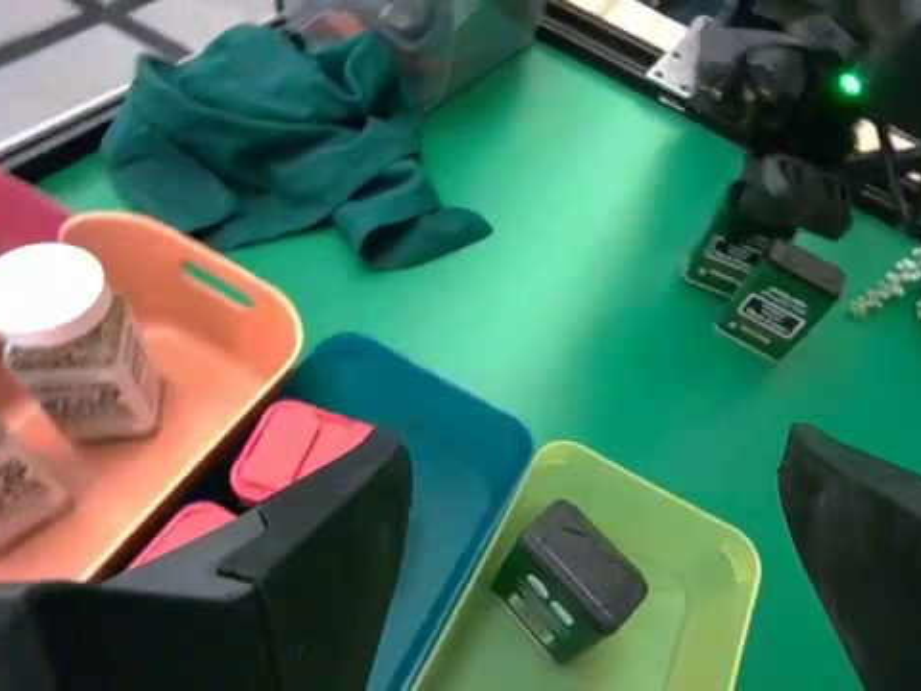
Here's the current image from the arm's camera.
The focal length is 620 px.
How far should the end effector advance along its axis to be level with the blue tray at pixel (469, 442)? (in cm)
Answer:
About 22.6 centimeters.
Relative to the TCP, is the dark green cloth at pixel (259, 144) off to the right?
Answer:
Nope.
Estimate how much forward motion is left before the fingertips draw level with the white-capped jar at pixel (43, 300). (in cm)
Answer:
About 14.8 centimeters.
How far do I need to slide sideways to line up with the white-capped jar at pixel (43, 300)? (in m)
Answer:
Left: 0.215 meters.
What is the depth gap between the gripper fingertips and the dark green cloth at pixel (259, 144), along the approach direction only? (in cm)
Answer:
About 35.5 centimeters.
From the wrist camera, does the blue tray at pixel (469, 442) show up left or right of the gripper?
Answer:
Left.
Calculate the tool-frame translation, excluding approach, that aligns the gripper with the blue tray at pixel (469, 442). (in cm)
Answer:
Left: 5.1 centimeters; down: 11.7 centimeters.
